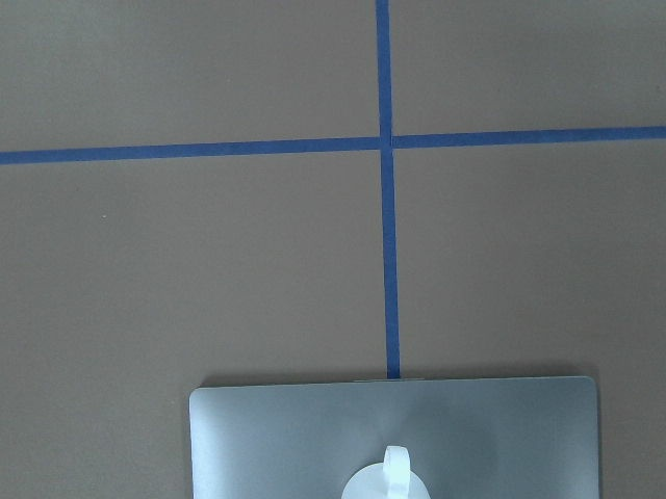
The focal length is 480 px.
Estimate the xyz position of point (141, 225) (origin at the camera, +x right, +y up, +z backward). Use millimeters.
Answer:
(-152, 21, -382)

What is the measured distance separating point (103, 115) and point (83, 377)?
209mm

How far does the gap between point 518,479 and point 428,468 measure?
0.224 feet

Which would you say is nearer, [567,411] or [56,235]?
[567,411]

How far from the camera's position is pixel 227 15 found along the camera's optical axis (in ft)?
1.231

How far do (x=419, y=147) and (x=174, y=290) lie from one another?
22.2cm

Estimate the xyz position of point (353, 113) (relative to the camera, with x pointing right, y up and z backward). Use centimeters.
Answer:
(1.6, 10.6, -37.3)

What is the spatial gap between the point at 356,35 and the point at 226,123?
12.1cm

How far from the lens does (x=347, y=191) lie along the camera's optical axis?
0.375 metres

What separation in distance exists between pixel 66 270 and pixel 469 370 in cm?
32.8

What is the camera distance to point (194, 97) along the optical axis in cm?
37.8

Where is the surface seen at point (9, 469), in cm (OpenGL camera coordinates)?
(-26.2, -17.7, -38.9)

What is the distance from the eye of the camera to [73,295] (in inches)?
15.15

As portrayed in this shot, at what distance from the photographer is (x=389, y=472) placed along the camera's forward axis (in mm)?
320

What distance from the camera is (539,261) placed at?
37.0cm

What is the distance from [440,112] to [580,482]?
299mm

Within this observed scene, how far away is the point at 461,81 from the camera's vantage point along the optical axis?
369 millimetres

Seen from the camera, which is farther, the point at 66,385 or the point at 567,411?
the point at 66,385

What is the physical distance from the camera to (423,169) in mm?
372

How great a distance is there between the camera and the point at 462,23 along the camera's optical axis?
1.209 ft
